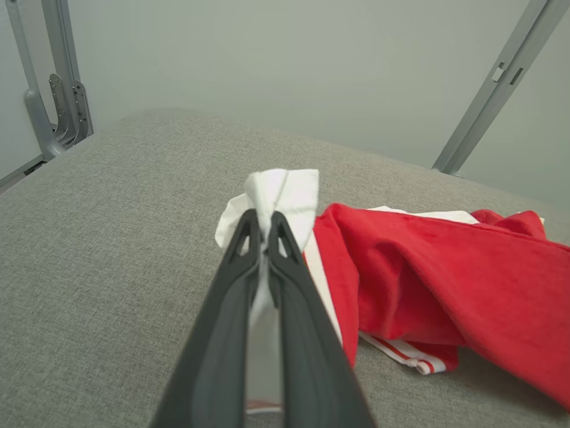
Question: Does the spot at pixel (55, 198) lie farther from the camera than the spot at pixel (155, 345)?
Answer: yes

Question: Which is further off, the spot at pixel (390, 270) or the spot at pixel (174, 116)?
Answer: The spot at pixel (174, 116) lies farther out.

Question: what is distance between the spot at pixel (174, 116) and the spot at pixel (155, 345)
Answer: About 0.306m apart.

Question: From the camera's point of view, is the spot at pixel (237, 135) more than 0.6m away?
Answer: no

